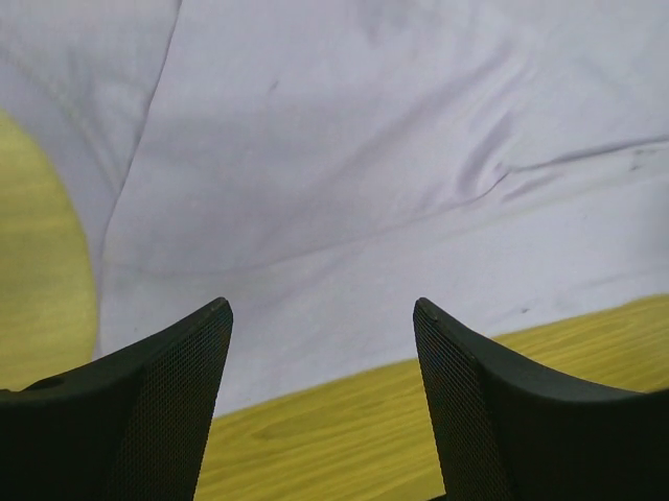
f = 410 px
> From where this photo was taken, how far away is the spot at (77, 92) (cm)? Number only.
17.6
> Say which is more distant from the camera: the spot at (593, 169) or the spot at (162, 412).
spot at (593, 169)
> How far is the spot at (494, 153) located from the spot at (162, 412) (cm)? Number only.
23.3
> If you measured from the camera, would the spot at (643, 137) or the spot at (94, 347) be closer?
spot at (94, 347)
